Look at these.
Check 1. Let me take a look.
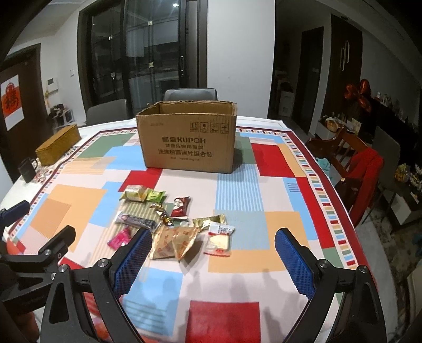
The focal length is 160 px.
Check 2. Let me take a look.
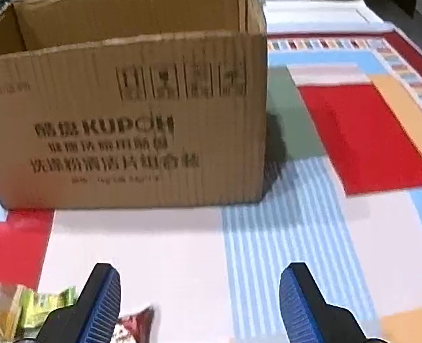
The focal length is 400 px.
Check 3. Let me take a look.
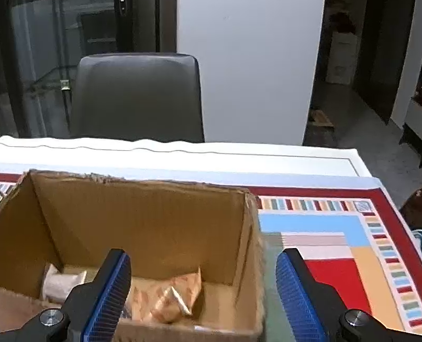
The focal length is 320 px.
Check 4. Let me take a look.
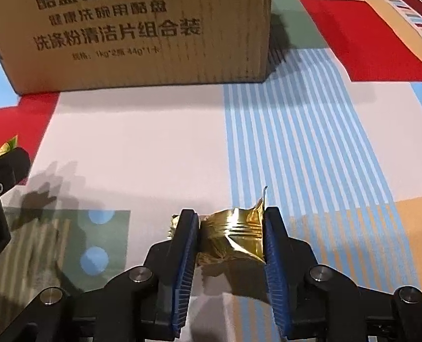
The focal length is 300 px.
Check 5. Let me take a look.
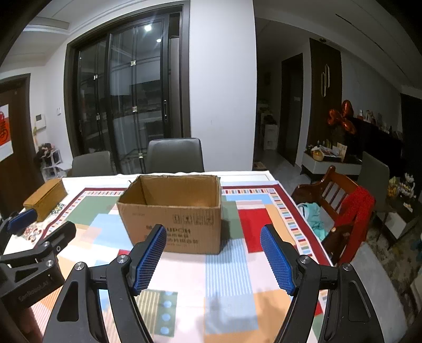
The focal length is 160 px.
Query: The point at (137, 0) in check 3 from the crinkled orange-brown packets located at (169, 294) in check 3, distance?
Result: 128.4cm
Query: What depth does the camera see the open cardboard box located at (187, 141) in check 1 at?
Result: 35.3cm
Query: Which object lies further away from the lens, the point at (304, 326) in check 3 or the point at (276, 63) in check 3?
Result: the point at (276, 63) in check 3
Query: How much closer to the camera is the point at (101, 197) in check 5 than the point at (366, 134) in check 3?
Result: 174.5cm
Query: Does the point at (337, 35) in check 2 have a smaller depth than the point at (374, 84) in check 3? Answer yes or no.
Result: yes
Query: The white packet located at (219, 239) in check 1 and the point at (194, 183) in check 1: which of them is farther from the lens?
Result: the point at (194, 183) in check 1
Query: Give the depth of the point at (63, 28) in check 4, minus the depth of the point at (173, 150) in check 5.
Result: -83.5cm
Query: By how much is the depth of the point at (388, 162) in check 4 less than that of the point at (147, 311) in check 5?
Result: 5.1cm
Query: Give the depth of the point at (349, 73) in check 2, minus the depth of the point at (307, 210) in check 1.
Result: 17.3cm
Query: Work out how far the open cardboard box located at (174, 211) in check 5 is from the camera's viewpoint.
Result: 30.7cm
